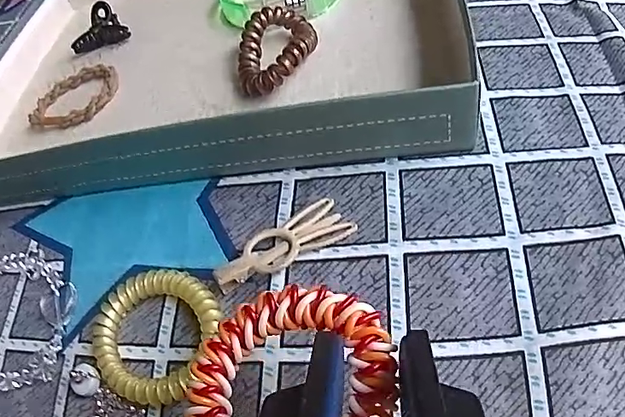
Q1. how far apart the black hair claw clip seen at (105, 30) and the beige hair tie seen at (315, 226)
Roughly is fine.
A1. 218mm

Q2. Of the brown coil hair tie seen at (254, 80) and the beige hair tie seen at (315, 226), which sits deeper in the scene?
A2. The brown coil hair tie is the more distant one.

